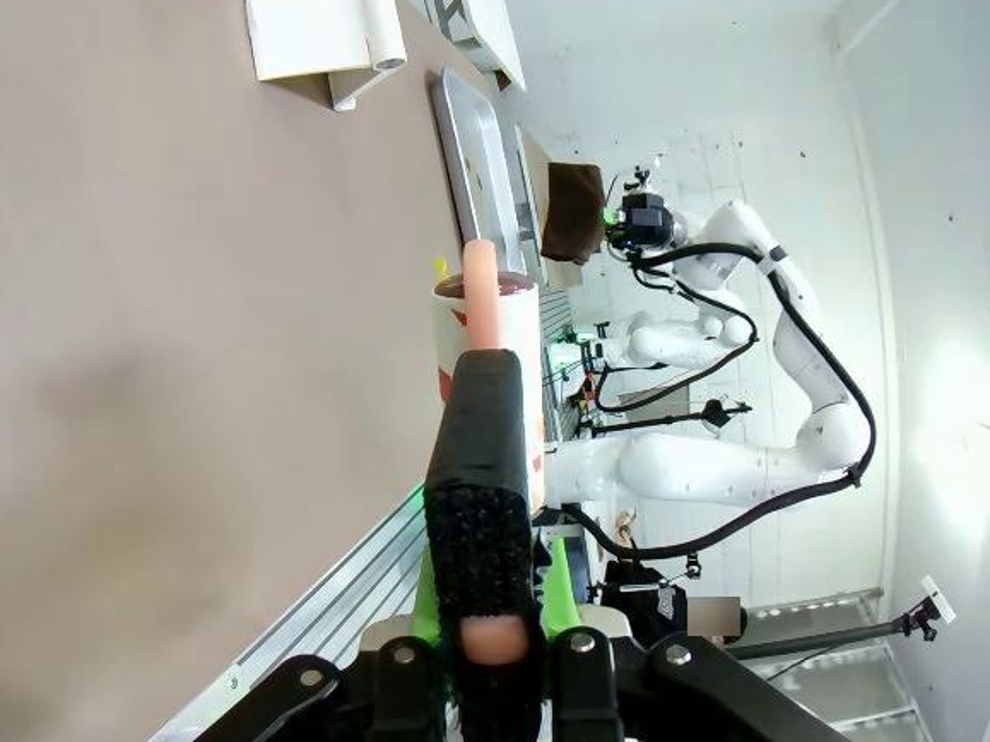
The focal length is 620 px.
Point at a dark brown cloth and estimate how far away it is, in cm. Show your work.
Location: (573, 231)
Edges: (548, 211), (601, 216)
Apparent span = √((601 - 548)² + (216 - 211)²) = 53 px
True span ≈ 8.0 cm
Depth = focal length · true span / apparent span = 620 · 8.0 / 53 = 93.6 cm
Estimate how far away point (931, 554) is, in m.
2.892
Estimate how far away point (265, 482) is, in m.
0.365
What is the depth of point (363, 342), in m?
0.511
